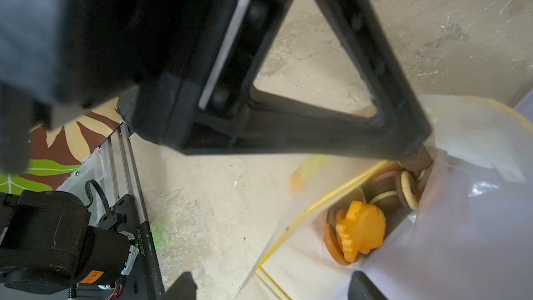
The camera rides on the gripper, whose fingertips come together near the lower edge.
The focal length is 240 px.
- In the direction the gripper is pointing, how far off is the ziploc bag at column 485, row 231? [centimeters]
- ~8.0 centimeters
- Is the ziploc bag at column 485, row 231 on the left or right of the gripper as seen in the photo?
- Right
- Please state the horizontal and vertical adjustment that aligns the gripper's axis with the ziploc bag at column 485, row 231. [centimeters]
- 16.8 centimeters right, 5.1 centimeters down
